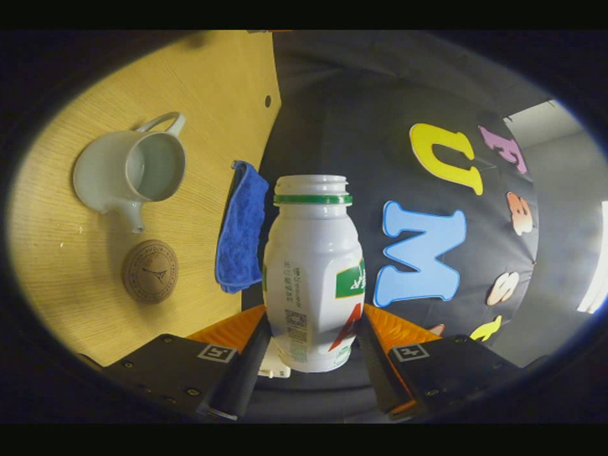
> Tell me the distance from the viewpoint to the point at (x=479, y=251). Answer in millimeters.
467
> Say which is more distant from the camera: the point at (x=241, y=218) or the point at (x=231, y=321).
point at (x=241, y=218)
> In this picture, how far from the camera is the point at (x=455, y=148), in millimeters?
475
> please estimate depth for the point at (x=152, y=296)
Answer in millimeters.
176
